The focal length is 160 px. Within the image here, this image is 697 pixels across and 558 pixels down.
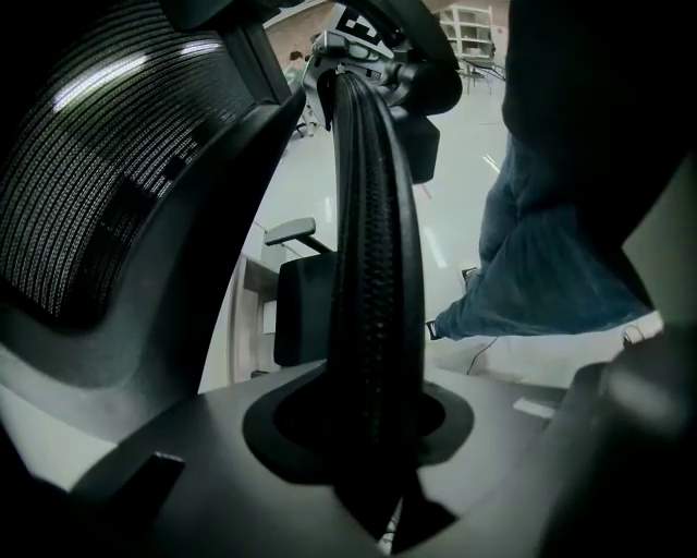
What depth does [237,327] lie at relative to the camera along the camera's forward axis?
56.5 centimetres

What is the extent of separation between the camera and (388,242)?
67 mm

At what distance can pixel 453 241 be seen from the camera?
1020 mm

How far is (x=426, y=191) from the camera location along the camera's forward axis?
1.223 m

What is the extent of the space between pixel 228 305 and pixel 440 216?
1.401 m

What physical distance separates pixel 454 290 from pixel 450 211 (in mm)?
616

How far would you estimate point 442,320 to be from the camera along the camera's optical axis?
76.9 centimetres

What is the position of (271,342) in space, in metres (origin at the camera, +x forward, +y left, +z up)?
(0.893, 0.472, -0.385)

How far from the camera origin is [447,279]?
3.172 ft

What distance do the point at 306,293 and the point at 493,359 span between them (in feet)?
3.540

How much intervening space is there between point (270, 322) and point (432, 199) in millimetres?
1471

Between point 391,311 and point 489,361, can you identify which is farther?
point 489,361

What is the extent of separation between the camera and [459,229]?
3.387ft

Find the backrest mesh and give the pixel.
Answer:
(98,186)

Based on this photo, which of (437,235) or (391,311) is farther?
(437,235)

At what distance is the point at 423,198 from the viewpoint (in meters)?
1.206

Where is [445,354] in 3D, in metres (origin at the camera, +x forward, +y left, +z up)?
(0.818, -0.546, -0.438)

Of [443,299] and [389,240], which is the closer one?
[389,240]
